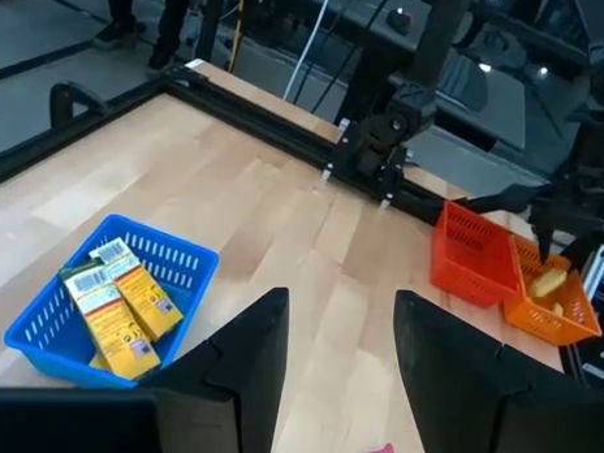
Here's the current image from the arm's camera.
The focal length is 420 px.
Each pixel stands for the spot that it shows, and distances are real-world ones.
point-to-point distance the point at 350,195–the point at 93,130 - 389 mm
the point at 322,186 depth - 675 mm
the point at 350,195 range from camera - 683 mm
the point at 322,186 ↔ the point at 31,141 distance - 397 mm
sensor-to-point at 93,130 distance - 574 mm
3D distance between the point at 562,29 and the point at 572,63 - 261 mm
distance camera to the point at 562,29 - 3152 mm
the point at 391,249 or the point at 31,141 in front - The point at 31,141
